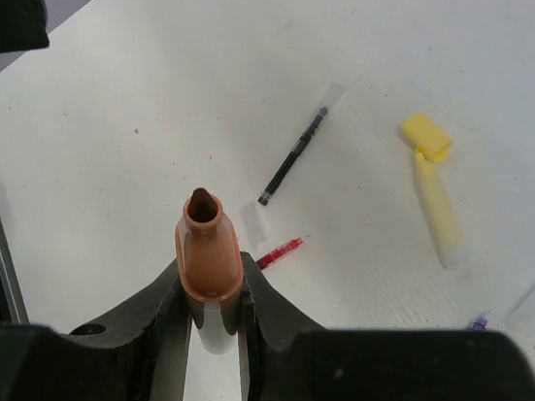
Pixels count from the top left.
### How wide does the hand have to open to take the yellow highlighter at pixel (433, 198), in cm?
Roughly 2.0 cm.

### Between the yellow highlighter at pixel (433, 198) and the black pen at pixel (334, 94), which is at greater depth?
That would be the black pen.

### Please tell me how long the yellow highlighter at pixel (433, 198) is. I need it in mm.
Estimated 102 mm.

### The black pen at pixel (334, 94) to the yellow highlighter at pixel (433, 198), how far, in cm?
It comes to 14.0 cm.

